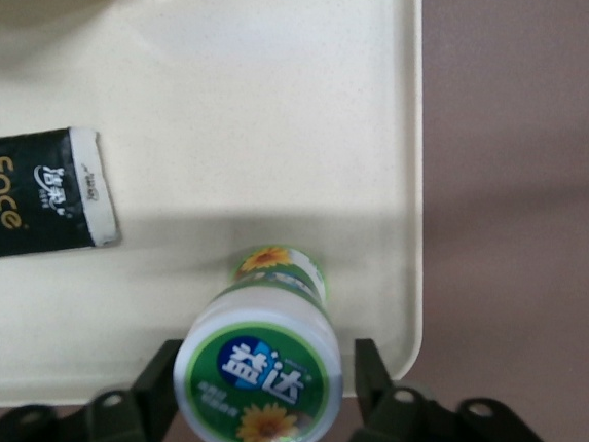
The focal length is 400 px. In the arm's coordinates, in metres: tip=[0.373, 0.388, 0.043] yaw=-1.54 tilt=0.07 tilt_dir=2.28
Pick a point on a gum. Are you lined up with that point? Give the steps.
Gum: at (256, 379)
Where the gripper would land: (272, 351)
Gap right in the image ~ -0.001 m
Gap up in the image ~ 0.008 m (measured in the arm's xy plane; from this camera angle, the point appears below the landing spot)
Image right, in the arm's axes = (cos(yaw), sin(yaw)) = (cos(-1.54), sin(-1.54)) = (0.031, -1.000)
Image up, in the arm's axes = (-sin(yaw), cos(yaw)) = (1.000, 0.031)
Move = gap right * image right + gap up * image up = -0.001 * (0.031, -1.000) + 0.008 * (1.000, 0.031) = (0.008, 0.001) m
Target = tip + move = (0.373, 0.388) + (0.008, 0.001) = (0.381, 0.389) m
Length of the move = sqrt(0.008**2 + 0.001**2) = 0.008 m
Lined up (within 0.02 m)? 0.008 < 0.02, so yes
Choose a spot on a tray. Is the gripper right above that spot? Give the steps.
Tray: at (272, 91)
Where the gripper would land: (272, 351)
Gap right in the image ~ -0.003 m
Gap up in the image ~ 0.104 m
Image right, in the arm's axes = (cos(yaw), sin(yaw)) = (cos(-1.54), sin(-1.54)) = (0.031, -1.000)
Image up, in the arm's axes = (-sin(yaw), cos(yaw)) = (1.000, 0.031)
Move = gap right * image right + gap up * image up = -0.003 * (0.031, -1.000) + 0.104 * (1.000, 0.031) = (0.104, 0.006) m
Target = tip + move = (0.373, 0.388) + (0.104, 0.006) = (0.477, 0.394) m
Length of the move = sqrt(0.104**2 + 0.006**2) = 0.104 m
Lined up (within 0.02 m)? 0.104 >= 0.02, so no
